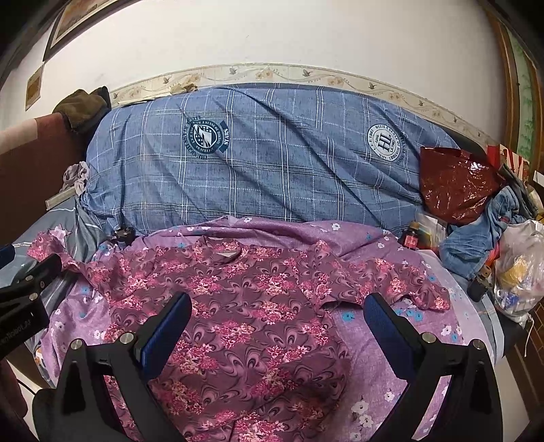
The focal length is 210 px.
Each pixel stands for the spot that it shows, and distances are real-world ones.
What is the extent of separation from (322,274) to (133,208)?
0.616 m

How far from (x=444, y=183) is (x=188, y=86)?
95.9 cm

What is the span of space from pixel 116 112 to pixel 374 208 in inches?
39.79

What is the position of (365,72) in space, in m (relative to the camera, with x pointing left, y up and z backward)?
(-0.388, 0.693, -0.648)

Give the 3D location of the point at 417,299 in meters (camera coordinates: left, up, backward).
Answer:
(-0.291, -0.137, -0.342)

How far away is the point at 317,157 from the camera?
575mm

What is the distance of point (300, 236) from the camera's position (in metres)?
0.504

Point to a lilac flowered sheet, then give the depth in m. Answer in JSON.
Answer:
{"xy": [365, 368], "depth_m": 0.245}

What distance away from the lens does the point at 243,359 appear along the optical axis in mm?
243

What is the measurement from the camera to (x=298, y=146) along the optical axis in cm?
56.9

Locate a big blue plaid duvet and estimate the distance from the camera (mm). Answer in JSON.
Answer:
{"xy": [272, 163], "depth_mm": 578}

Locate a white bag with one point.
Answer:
(520,272)

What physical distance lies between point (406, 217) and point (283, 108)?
1.743 ft

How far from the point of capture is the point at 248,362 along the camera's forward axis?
0.791 ft

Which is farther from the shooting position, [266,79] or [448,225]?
[266,79]

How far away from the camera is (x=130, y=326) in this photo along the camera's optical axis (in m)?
0.259

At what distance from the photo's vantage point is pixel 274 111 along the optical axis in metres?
0.552

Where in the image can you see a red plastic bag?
(456, 183)

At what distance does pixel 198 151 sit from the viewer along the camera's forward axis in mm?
571

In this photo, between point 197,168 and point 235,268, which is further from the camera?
point 197,168
